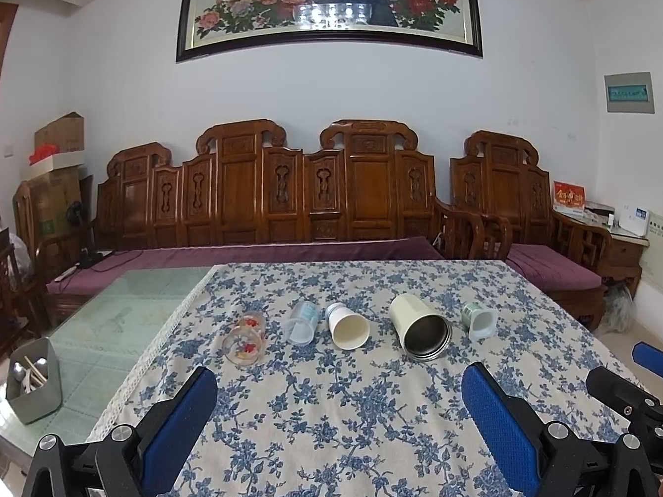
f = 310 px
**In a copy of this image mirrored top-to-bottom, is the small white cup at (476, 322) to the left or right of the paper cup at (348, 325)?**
right

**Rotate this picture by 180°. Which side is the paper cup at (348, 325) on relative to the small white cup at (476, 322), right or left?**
right

